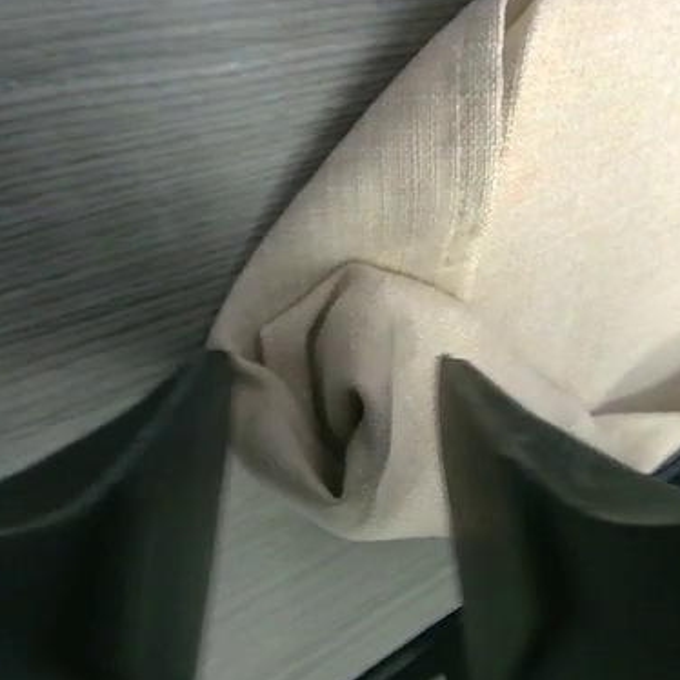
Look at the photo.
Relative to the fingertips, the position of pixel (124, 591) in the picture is lower.
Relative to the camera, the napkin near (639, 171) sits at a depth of 223 millimetres.
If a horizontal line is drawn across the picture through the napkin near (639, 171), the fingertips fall below it.
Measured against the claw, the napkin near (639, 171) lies right.
